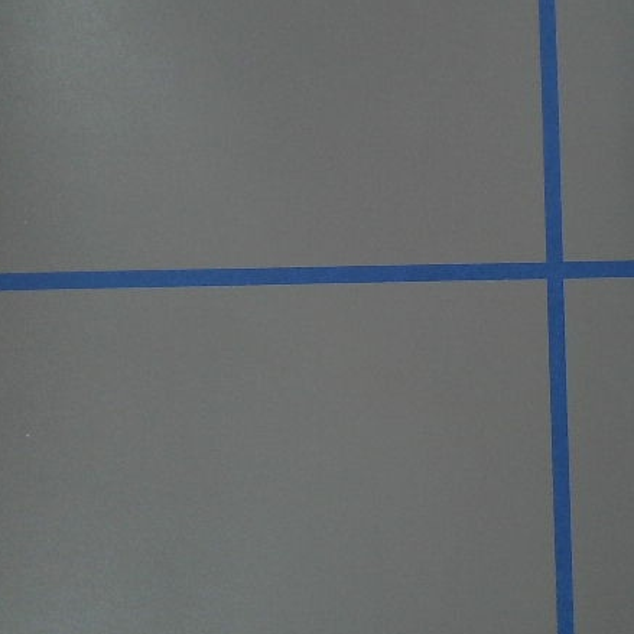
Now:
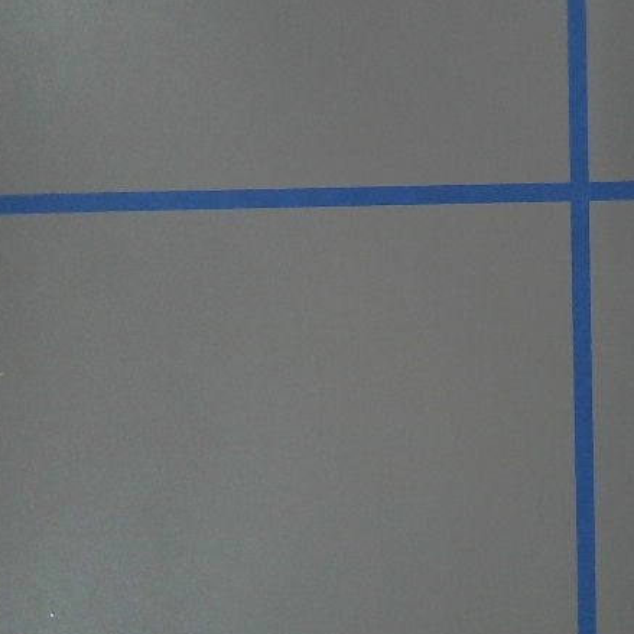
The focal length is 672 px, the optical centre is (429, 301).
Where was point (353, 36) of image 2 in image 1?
[352, 133]
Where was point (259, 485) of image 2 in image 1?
[261, 540]
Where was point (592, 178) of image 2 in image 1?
[566, 258]
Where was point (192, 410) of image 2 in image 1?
[201, 470]
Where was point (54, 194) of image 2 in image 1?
[80, 272]
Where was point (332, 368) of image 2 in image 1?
[331, 431]
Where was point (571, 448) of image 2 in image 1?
[549, 504]
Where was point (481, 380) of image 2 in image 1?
[467, 441]
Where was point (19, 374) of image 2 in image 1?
[42, 436]
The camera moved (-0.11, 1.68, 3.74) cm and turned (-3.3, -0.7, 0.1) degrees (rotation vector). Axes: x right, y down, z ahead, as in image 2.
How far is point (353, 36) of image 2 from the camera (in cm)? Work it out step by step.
Match in image 1: (352, 133)
Lens distortion: small
Corrected for the turn = (352, 133) rotated by (3.3, 0.7, -0.1) degrees = (359, 92)
Parallax in y = 92 − 36 = 56 px
Pixels from centre = 92 − 301 = -209 px
Depth = (focal length × move down − pixels from centre × move ahead) / parallax = (672 × 1.68 − (-209) × 3.74) / 56 = (1128.96 − (-781.66)) / 56 = 1910.62 / 56 = 34.1 cm
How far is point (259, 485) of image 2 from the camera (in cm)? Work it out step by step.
Match in image 1: (261, 540)
Lens distortion: small
Corrected for the turn = (261, 540) rotated by (3.3, 0.7, -0.1) degrees = (273, 497)
Parallax in x = 273 − 259 = 14 px
Pixels from centre = 273 − 429 = -156 px
Depth = (focal length × move right − pixels from centre × move ahead) / parallax = (672 × (-0.11) − (-156) × 3.74) / 14 = (-73.92 − (-583.44)) / 14 = 509.52 / 14 = 36.4 cm
